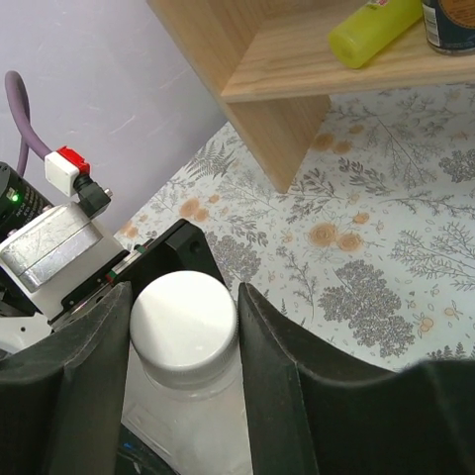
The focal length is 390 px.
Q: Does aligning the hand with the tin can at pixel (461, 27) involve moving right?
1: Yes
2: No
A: 1: Yes
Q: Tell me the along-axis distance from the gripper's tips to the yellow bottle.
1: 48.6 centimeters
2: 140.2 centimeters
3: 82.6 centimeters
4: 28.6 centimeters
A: 4: 28.6 centimeters
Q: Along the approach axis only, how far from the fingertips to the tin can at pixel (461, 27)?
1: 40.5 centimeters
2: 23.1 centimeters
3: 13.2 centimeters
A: 2: 23.1 centimeters
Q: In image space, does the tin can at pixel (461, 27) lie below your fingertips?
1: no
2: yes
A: 1: no
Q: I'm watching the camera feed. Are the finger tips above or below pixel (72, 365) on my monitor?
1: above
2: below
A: 1: above
